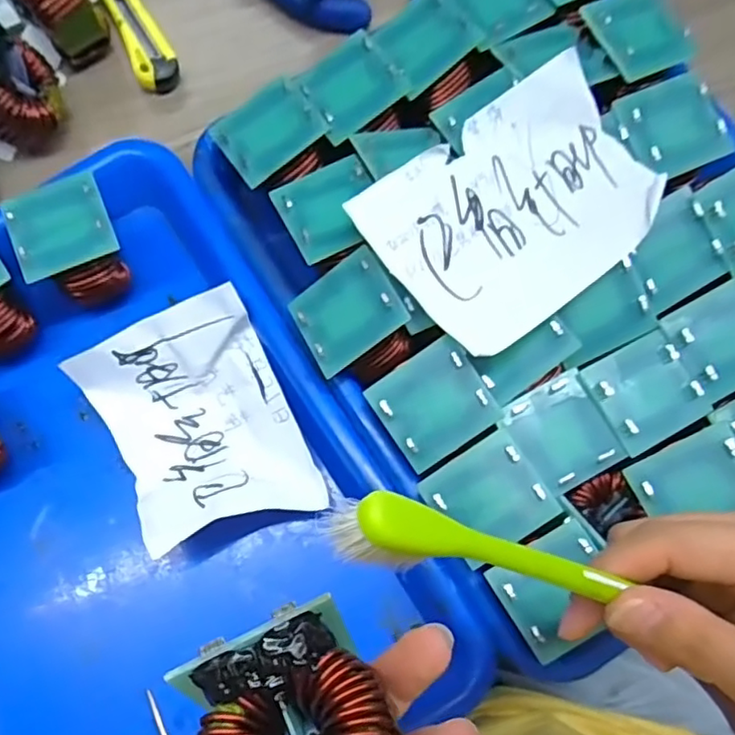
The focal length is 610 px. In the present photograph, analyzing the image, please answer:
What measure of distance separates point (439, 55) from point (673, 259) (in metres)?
0.15

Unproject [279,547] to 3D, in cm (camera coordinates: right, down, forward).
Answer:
(-4.5, 9.5, 29.9)

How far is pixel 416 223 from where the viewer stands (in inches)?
11.54

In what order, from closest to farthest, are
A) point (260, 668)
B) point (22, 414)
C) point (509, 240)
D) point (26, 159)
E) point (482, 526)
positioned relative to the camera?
point (260, 668) → point (482, 526) → point (509, 240) → point (22, 414) → point (26, 159)

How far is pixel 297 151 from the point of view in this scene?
323 millimetres

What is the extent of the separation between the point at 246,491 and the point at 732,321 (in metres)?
0.24

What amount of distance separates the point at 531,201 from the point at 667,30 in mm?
128

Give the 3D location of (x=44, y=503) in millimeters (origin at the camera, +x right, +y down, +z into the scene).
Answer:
(-167, 73, 306)

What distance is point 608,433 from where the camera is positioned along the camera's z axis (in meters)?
0.27

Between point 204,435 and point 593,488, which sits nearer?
point 593,488

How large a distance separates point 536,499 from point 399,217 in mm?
138

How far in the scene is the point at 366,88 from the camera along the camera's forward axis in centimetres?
33.3

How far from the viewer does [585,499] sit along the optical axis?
27.3 centimetres

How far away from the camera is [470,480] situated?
260 millimetres

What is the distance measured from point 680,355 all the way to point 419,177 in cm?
14.3

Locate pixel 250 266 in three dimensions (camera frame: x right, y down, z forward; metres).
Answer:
(-0.059, -0.045, 0.326)

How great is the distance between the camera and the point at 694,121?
33.5 cm

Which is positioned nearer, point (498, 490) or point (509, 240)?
point (498, 490)

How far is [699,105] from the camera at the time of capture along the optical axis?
336mm

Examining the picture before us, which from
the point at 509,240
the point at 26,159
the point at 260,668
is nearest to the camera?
the point at 260,668

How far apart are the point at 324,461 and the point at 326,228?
0.355 feet

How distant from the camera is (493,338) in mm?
269

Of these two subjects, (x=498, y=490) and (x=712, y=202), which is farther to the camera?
(x=712, y=202)
